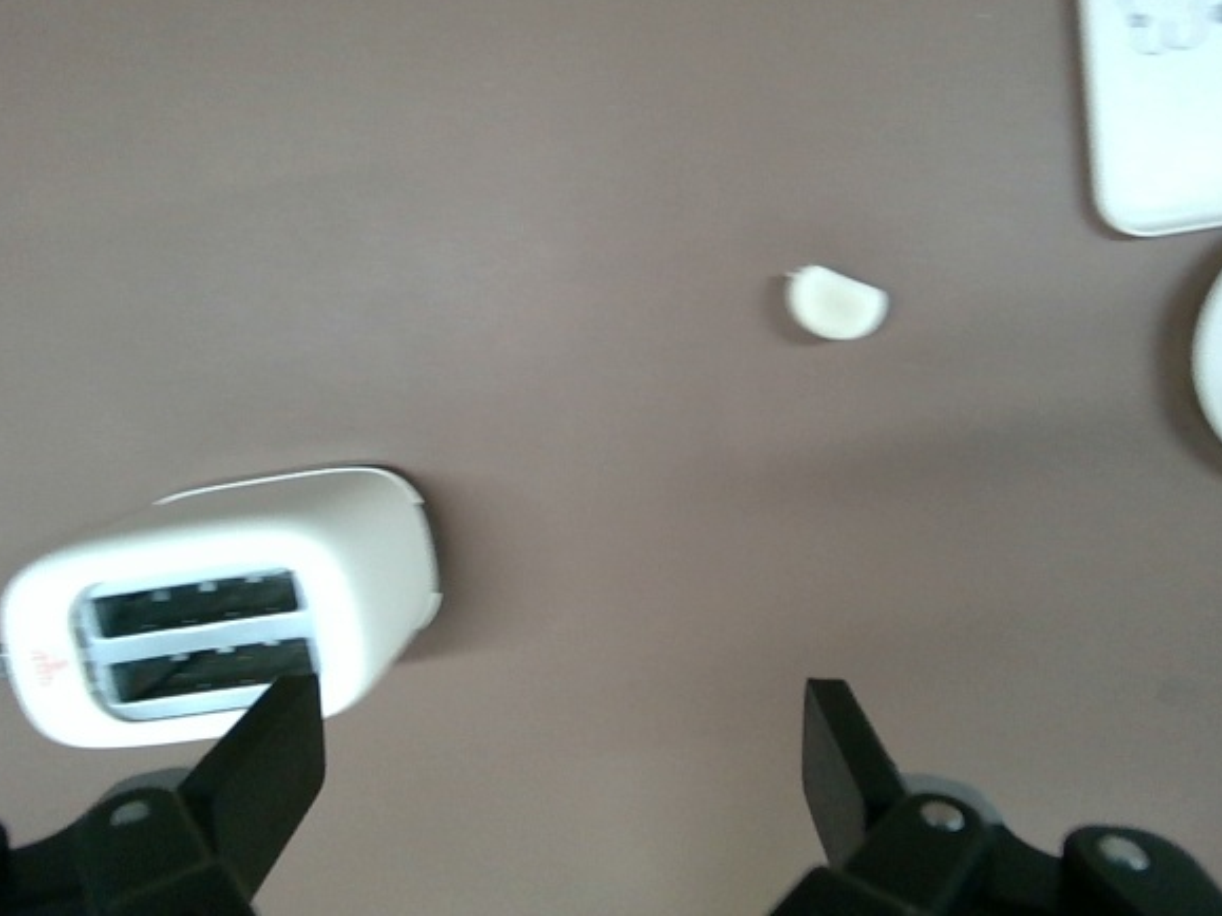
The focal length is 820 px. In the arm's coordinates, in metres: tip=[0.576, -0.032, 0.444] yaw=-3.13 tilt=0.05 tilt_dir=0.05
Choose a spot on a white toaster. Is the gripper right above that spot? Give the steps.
White toaster: pixel (216, 608)
Spot straight below the gripper: (633, 448)
Gap right in the image: about -0.255 m
Gap up in the image: about -0.080 m
Image right, in the arm's axes = (cos(yaw), sin(yaw)) = (cos(-3.13), sin(-3.13)) = (-1.000, -0.012)
Image up, in the arm's axes = (-sin(yaw), cos(yaw)) = (0.012, -1.000)
Move = gap right * image right + gap up * image up = -0.255 * (-1.000, -0.012) + (-0.080) * (0.012, -1.000) = (0.254, 0.083) m
New position = tip + move = (0.576, -0.032) + (0.254, 0.083) = (0.830, 0.051) m
Distance to move = sqrt(0.254^2 + 0.083^2) = 0.267 m
Lined up (within 0.02 m)? 0.267 >= 0.02, so no
